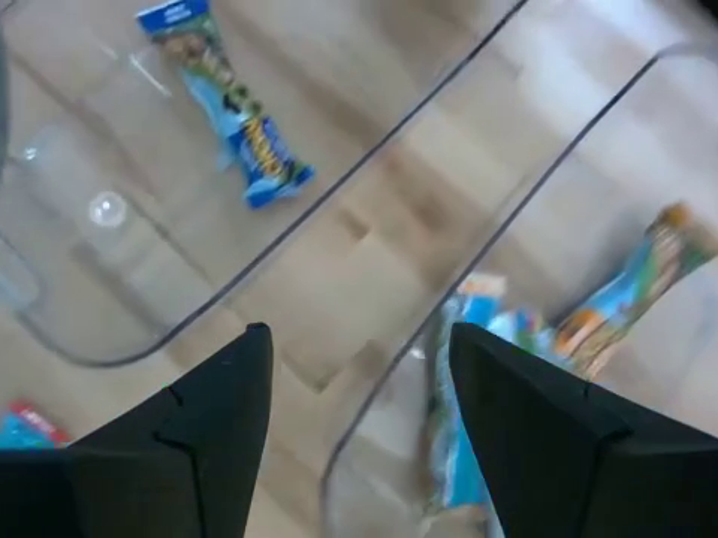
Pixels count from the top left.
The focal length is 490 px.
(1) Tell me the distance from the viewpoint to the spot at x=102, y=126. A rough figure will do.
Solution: Approximately 11 inches.
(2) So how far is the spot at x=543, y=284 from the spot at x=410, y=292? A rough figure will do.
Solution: Approximately 3 inches.
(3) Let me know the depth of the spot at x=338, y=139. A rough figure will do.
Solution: 11 inches, roughly.
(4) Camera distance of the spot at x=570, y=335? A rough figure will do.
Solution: I'd estimate 11 inches.
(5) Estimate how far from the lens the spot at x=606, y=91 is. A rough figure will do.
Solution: The camera is 13 inches from the spot at x=606, y=91.
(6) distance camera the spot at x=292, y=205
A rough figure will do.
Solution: The camera is 11 inches from the spot at x=292, y=205.
